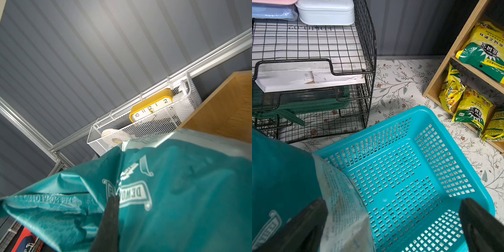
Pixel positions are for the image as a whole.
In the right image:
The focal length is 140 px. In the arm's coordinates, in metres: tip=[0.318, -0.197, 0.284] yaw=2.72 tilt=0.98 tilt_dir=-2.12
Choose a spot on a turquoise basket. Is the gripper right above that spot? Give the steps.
Turquoise basket: at (430, 121)
Spot straight below the gripper: (370, 206)
Gap right in the image ≈ 0.127 m
Gap up in the image ≈ 0.167 m
Image right, in the arm's axes = (cos(yaw), sin(yaw)) = (cos(2.72), sin(2.72)) = (-0.912, 0.409)
Image up, in the arm's axes = (-sin(yaw), cos(yaw)) = (-0.409, -0.912)
Move = gap right × image right + gap up × image up = 0.127 × (-0.912, 0.409) + 0.167 × (-0.409, -0.912) = (-0.184, -0.100) m
New position = tip + move = (0.318, -0.197) + (-0.184, -0.100) = (0.134, -0.297) m
Length of the move = √((-0.184)² + (-0.100)²) = 0.209 m
Lined up (within 0.02 m)? 0.209 ≥ 0.02, so no
